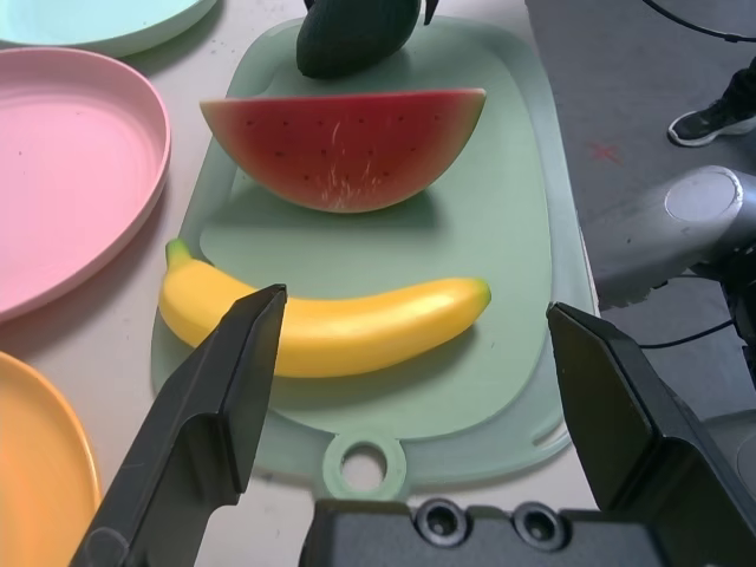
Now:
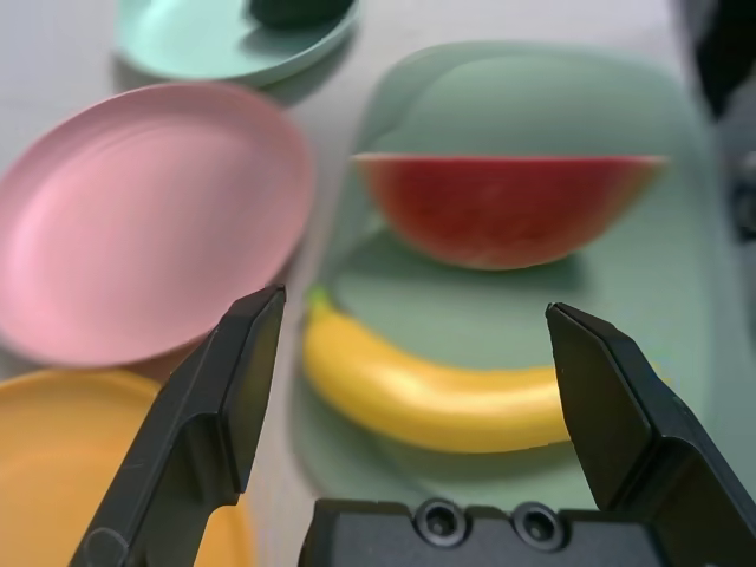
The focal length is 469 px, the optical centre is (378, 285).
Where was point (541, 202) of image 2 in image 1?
[383, 137]
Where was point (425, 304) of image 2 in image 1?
[291, 250]
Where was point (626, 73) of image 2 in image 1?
[474, 39]
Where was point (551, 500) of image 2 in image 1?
[412, 413]
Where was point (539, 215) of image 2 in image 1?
[384, 151]
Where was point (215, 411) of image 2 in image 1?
on the gripper
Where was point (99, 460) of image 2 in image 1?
out of view
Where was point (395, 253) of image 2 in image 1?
[260, 206]
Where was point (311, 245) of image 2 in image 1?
[175, 206]
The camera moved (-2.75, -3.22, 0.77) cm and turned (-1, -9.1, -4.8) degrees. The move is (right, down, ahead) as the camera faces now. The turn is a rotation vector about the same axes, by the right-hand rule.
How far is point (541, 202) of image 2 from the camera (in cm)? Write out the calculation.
Match in image 1: (383, 137)
Lens distortion: small
Corrected for the turn = (383, 137) rotated by (1, 9.1, 4.8) degrees = (472, 130)
Shift in y = 130 − 202 = -72 px
Pixels from centre = 130 − 285 = -155 px
Depth = (focal length × move down − pixels from centre × move ahead) / shift = (469 × (-3.22) − (-155) × 0.77) / (-72) = (-1510.18 − (-119.35)) / (-72) = -1390.83 / (-72) = 19.3 cm
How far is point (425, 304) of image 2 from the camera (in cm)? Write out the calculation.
Match in image 1: (291, 250)
Lens distortion: small
Corrected for the turn = (291, 250) rotated by (1, 9.1, 4.8) degrees = (370, 238)
Shift in y = 238 − 304 = -66 px
Pixels from centre = 238 − 285 = -47 px
Depth = (focal length × move down − pixels from centre × move ahead) / shift = (469 × (-3.22) − (-47) × 0.77) / (-66) = (-1510.18 − (-36.19)) / (-66) = -1473.99 / (-66) = 22.3 cm
